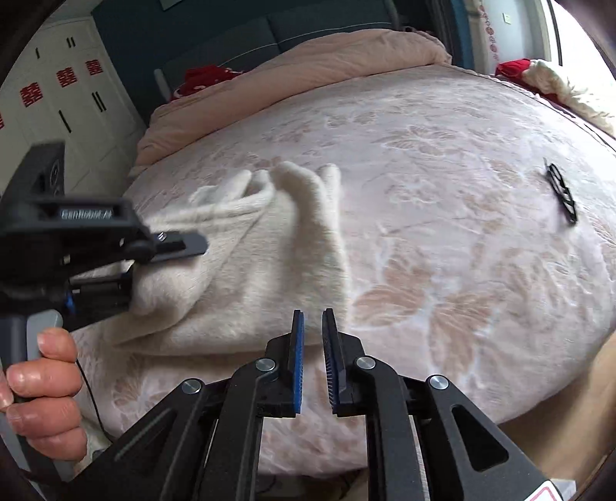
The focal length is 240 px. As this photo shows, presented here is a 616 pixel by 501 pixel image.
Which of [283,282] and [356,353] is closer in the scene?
[356,353]

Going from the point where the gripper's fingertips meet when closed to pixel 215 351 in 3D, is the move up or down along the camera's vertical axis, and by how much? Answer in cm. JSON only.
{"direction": "down", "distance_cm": 3.7}

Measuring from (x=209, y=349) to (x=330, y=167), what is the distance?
0.235 m

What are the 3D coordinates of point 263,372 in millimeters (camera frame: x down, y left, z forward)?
(36, 15, 71)

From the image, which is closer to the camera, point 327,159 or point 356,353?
point 356,353

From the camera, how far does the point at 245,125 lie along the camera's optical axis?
720mm

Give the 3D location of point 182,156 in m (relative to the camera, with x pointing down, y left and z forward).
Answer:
(-0.391, 0.479, 0.751)

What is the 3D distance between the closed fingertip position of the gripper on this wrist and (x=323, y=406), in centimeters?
6.9

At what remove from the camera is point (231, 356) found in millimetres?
187

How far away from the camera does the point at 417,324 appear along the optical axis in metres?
0.159

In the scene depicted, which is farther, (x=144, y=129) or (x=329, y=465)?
(x=144, y=129)

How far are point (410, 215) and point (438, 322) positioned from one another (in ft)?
0.395

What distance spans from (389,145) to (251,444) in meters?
0.401

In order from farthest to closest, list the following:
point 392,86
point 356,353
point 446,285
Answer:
point 392,86, point 446,285, point 356,353

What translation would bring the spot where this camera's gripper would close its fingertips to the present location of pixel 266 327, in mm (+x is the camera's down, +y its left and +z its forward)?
(11, 31, 35)

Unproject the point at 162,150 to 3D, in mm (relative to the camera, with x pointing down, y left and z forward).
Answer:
(-494, 664, 849)

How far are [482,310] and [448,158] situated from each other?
0.236 meters

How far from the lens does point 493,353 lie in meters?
0.125

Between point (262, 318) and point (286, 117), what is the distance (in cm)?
64.1

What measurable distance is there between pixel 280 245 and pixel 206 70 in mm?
1446

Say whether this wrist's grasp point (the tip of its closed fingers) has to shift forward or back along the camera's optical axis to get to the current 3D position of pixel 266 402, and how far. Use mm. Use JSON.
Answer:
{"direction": "back", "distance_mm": 67}

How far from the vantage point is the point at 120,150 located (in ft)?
4.242

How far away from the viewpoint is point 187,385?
0.062 m

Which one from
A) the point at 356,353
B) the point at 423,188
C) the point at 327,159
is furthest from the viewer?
the point at 327,159

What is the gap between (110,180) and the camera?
1.199 m

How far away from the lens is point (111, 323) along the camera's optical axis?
0.600ft

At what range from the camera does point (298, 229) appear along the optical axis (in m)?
0.208
